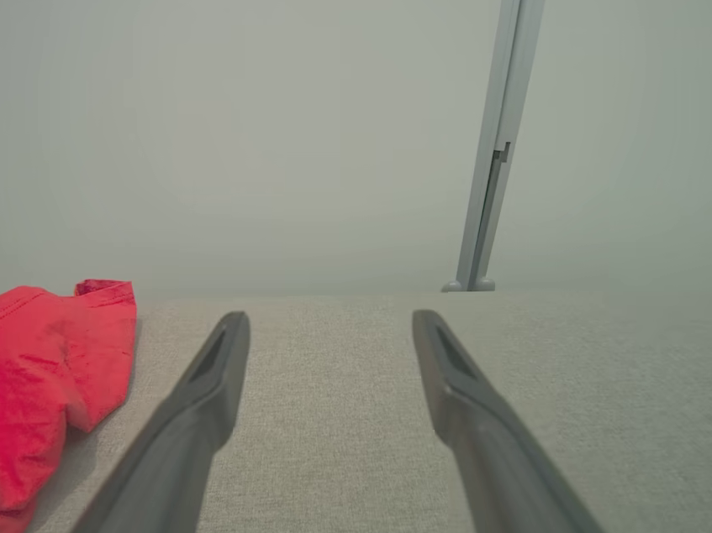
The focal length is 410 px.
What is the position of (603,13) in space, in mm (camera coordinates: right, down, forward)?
(390, -400, 673)

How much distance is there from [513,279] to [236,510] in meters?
0.76

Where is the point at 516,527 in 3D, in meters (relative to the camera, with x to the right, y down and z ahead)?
(0.022, 0.036, 0.055)

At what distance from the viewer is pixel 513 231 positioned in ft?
2.69

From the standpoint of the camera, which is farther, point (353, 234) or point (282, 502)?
point (353, 234)

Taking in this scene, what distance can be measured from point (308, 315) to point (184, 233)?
0.40 m

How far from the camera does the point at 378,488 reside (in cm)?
24.5

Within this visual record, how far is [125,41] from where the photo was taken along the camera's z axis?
60.4 centimetres

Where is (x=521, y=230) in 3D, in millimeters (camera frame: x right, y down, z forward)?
(323, -70, 823)

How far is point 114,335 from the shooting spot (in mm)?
342

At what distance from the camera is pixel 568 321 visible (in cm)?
44.4

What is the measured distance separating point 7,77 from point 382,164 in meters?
0.59

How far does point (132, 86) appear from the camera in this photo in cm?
62.9

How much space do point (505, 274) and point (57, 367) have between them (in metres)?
0.79

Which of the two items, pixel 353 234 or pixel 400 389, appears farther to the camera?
pixel 353 234

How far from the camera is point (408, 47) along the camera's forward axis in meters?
0.66

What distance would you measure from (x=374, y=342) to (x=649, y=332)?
0.941 feet

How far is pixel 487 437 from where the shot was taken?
6.8 cm

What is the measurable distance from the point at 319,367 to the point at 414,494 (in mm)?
140

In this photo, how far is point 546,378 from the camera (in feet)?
1.14

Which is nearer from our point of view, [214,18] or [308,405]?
[308,405]

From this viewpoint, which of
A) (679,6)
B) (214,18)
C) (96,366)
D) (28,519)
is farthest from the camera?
(679,6)

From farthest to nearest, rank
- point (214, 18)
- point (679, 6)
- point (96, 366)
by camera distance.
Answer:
point (679, 6), point (214, 18), point (96, 366)
